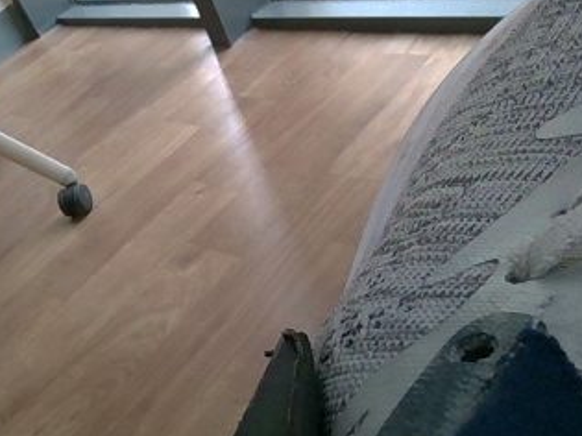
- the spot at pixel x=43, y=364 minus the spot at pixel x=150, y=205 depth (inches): -9.3
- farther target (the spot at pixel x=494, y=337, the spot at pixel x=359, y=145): spot at pixel x=359, y=145
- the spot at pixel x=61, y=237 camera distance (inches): 50.4
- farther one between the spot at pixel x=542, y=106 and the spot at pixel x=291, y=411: spot at pixel x=542, y=106
